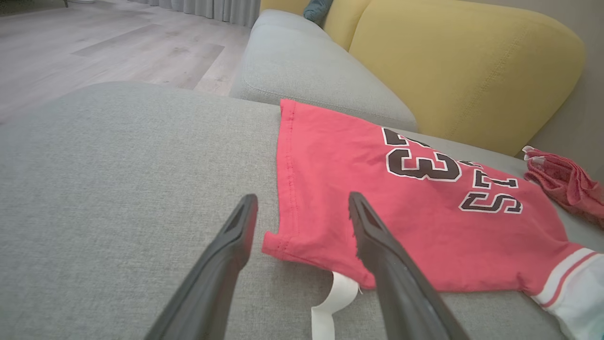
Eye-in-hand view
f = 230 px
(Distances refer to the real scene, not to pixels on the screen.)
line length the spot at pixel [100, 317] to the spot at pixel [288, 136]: 0.243 m
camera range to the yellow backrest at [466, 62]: 0.614 m
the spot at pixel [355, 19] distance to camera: 1.466 m
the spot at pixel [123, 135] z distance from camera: 0.251 m
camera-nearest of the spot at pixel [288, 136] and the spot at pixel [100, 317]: the spot at pixel [100, 317]
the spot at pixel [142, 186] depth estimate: 0.203 m
